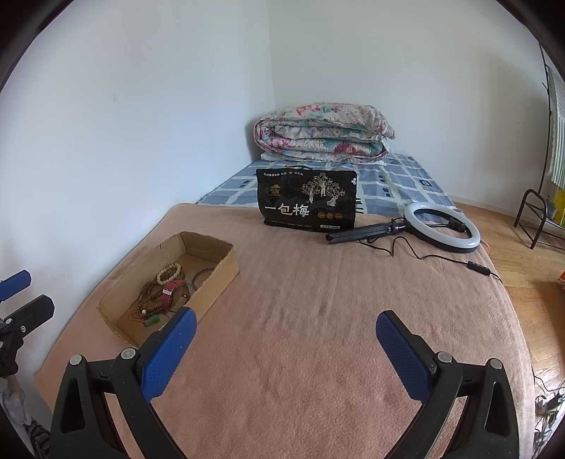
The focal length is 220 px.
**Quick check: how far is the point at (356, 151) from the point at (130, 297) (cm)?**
112.4

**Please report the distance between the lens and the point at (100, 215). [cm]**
41.1

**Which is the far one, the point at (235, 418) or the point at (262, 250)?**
point at (262, 250)

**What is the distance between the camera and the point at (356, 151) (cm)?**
101.4

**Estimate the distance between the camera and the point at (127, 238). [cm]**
50.8

